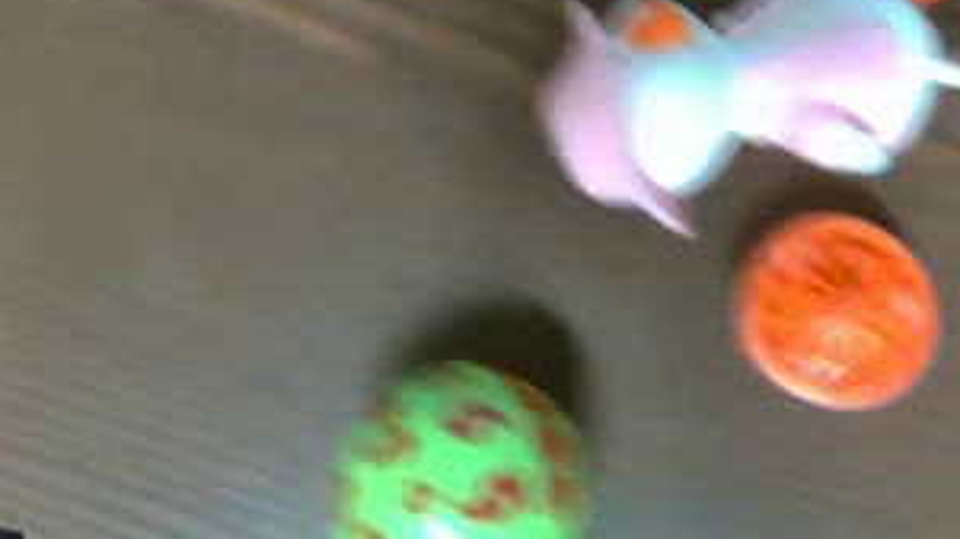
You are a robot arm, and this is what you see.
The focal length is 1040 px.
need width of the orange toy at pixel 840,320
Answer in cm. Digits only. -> 5.6
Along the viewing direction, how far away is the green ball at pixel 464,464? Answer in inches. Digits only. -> 9.5
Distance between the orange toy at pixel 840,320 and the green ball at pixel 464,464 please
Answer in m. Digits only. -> 0.112
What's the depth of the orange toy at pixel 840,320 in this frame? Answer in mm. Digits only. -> 281
